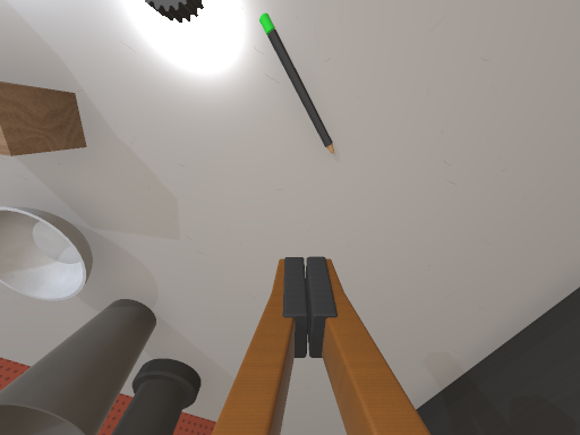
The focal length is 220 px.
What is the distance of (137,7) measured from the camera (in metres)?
0.157

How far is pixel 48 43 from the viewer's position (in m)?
0.167

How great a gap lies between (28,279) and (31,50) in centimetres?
21.5

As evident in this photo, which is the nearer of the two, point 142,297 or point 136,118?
point 136,118

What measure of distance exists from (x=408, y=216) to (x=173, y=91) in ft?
0.769

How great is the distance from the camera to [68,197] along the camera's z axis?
21.7 centimetres

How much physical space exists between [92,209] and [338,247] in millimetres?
251

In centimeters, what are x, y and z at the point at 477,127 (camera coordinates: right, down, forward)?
(15.4, -7.4, 18.1)

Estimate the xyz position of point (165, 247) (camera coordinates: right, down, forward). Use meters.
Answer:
(-0.133, 0.032, 0.236)

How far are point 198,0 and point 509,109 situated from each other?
0.802 ft

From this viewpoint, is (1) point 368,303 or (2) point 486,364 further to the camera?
(2) point 486,364

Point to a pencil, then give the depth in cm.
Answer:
[296,80], 16.6 cm

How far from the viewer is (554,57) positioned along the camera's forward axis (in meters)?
0.162

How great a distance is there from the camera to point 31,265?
234 millimetres

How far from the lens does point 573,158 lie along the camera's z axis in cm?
18.9

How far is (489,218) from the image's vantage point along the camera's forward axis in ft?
0.697

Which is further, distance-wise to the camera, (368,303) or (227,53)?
(368,303)

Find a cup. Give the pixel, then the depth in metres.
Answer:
[78, 375], 0.185 metres

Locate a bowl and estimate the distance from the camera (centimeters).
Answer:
(42, 254), 23.8 centimeters

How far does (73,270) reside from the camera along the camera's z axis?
0.794 feet
